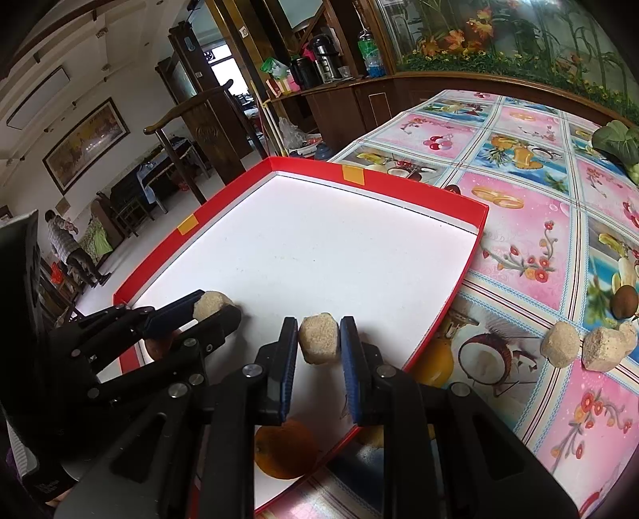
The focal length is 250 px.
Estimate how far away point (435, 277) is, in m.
0.14
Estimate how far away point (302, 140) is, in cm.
173.0
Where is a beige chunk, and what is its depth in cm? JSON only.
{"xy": [318, 330], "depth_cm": 12.1}
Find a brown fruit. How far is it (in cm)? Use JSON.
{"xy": [287, 451], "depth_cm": 8.4}
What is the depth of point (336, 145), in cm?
158.6
